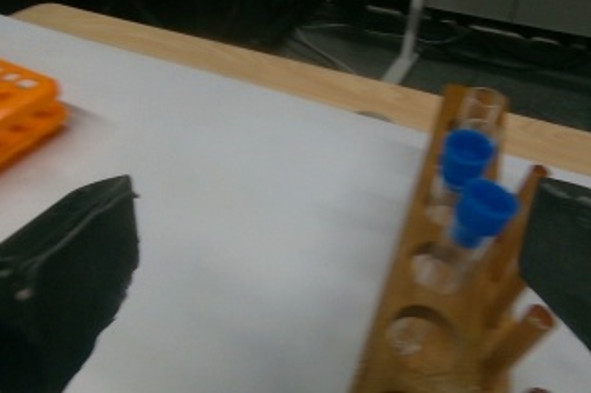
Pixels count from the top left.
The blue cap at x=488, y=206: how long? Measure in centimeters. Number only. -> 2.3
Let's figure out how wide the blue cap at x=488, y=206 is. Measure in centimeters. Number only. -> 1.4
